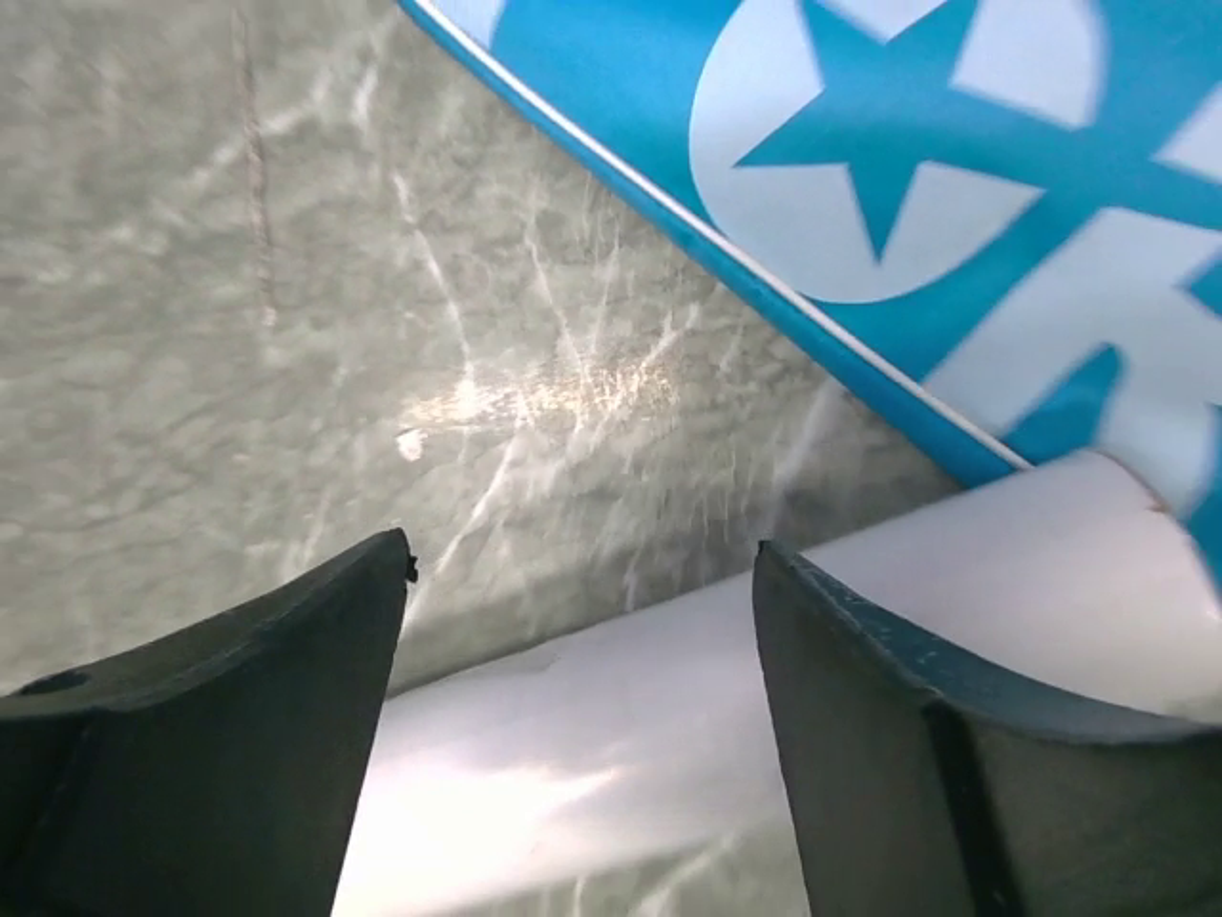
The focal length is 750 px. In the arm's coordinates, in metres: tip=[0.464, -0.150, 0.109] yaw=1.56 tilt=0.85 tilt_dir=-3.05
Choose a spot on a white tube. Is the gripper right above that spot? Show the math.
White tube: pixel (600, 749)
Going straight down, the gripper lands at: (627, 506)
Offset right in the picture ≈ 0.000 m
Offset up in the picture ≈ -0.057 m
Picture right, in the arm's axes = (cos(yaw), sin(yaw)) = (cos(1.56), sin(1.56)) = (0.011, 1.000)
Picture up, in the arm's axes = (-sin(yaw), cos(yaw)) = (-1.000, 0.011)
Move = offset right × picture right + offset up × picture up = 0.000 × (0.011, 1.000) + (-0.057) × (-1.000, 0.011) = (0.057, -0.001) m
Target = tip + move = (0.464, -0.150) + (0.057, -0.001) = (0.521, -0.151) m
Distance to move = √(0.057² + (-0.001)²) = 0.057 m
Lined up (within 0.02 m)? 0.057 ≥ 0.02, so no
